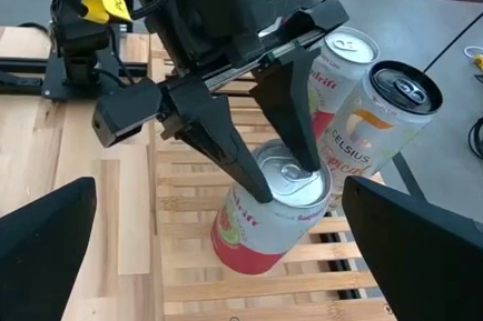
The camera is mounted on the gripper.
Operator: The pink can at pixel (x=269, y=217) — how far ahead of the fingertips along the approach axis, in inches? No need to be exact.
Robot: 4 inches.
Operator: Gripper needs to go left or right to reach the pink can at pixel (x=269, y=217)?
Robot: Right.
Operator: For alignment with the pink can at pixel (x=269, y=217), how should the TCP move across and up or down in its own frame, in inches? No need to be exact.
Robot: Right 2 inches and down 3 inches.
